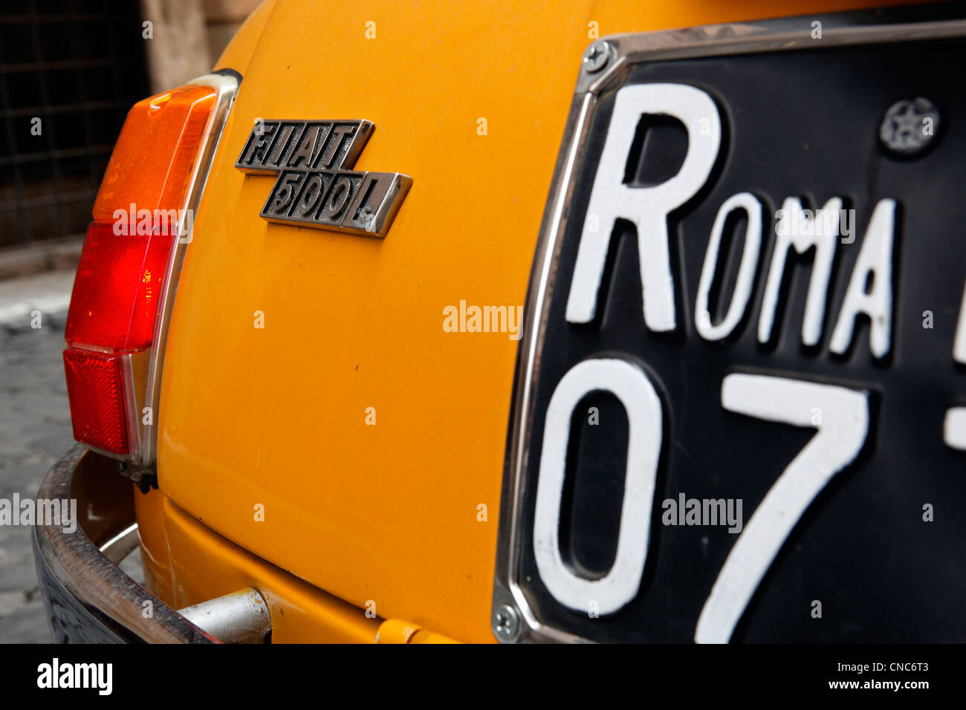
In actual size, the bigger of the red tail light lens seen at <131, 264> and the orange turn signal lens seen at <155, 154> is the red tail light lens.
